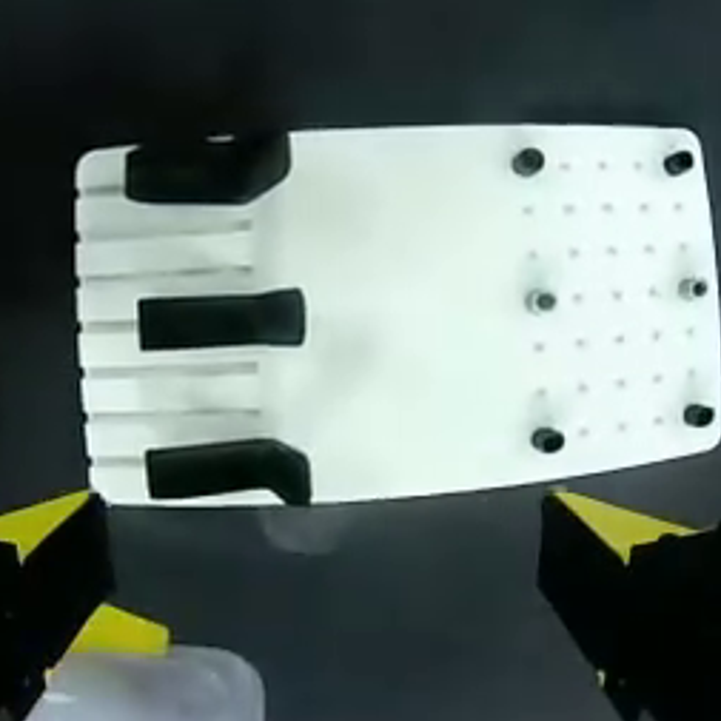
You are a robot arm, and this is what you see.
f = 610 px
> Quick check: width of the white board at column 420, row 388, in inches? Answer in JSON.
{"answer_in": 6.1}
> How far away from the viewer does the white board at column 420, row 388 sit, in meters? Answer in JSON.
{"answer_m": 0.247}
